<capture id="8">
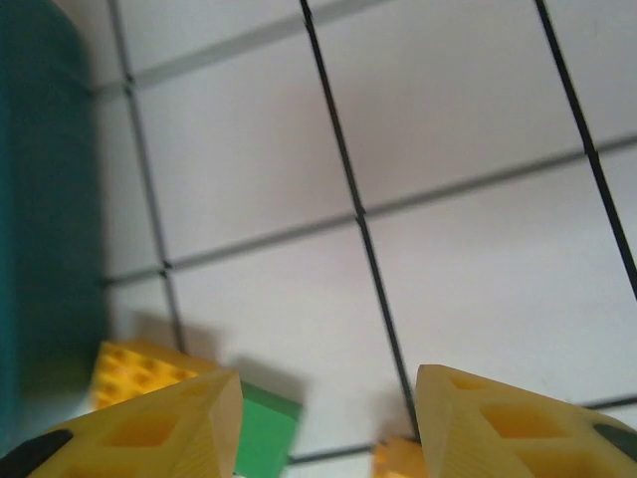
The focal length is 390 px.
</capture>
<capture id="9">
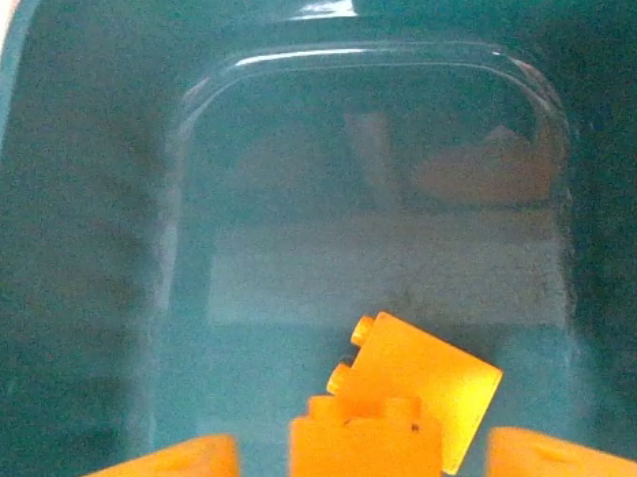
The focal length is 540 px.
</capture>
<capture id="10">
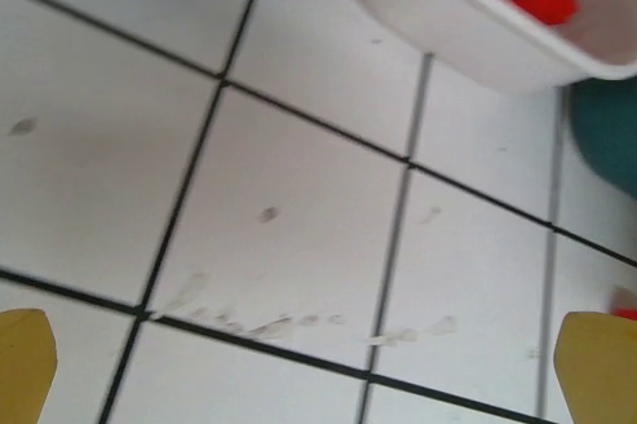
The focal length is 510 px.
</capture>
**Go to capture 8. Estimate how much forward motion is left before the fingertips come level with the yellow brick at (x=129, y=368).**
0.061 m.

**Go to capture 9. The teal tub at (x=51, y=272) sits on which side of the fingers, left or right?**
Hmm, left.

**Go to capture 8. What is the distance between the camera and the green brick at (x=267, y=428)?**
Somewhere near 0.164 m.

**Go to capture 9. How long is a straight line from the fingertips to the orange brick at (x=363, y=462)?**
Roughly 0.023 m.

